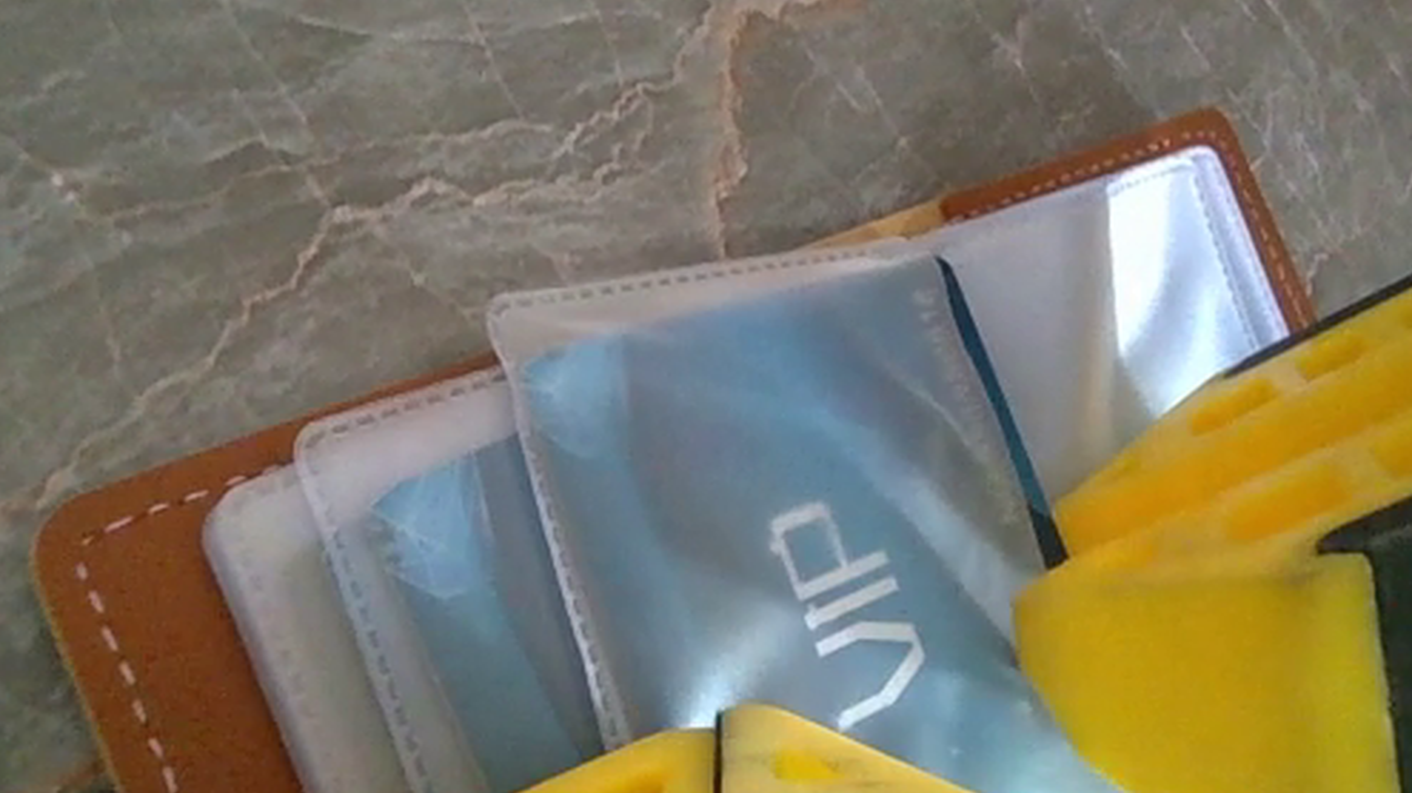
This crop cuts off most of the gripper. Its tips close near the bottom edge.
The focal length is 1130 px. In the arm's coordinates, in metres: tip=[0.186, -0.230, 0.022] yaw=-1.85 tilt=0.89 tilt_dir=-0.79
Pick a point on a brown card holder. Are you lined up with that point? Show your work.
Brown card holder: pixel (124, 614)
Going straight down, the gripper lands at: (651, 767)
Error right in the image ≈ -0.047 m
Error up in the image ≈ 0.014 m
Image right, in the arm's axes = (cos(yaw), sin(yaw)) = (cos(-1.85), sin(-1.85)) = (-0.276, -0.961)
Image up, in the arm's axes = (-sin(yaw), cos(yaw)) = (0.961, -0.276)
Move = error right · image right + error up · image up = -0.047 · (-0.276, -0.961) + 0.014 · (0.961, -0.276) = (0.026, 0.041) m
New position = tip + move = (0.186, -0.230) + (0.026, 0.041) = (0.212, -0.189) m
Distance to move = √(0.026² + 0.041²) = 0.049 m
Lined up (within 0.02 m)? 0.049 ≥ 0.02, so no
